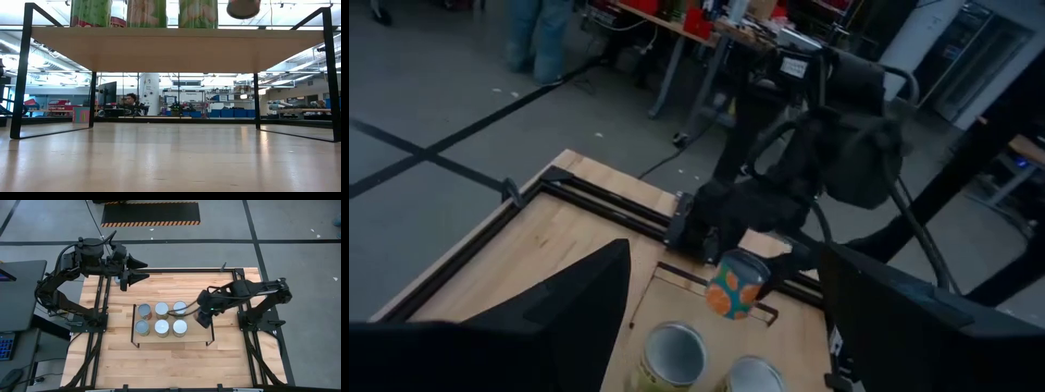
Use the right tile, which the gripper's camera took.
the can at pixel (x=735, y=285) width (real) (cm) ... 5
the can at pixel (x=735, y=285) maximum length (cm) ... 9
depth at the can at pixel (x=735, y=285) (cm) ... 41
